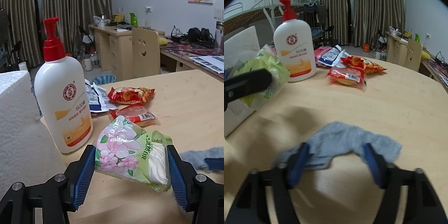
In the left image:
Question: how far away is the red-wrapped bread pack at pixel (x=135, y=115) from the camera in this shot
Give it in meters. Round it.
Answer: 0.27 meters

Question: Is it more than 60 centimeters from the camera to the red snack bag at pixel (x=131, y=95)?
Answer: no

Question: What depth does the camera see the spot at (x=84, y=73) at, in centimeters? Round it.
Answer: 246 centimeters

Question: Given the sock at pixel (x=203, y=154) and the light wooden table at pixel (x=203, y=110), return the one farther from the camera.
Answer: the light wooden table

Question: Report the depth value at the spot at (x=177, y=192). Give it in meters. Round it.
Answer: 0.08 meters

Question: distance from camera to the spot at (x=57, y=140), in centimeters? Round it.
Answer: 22 centimeters

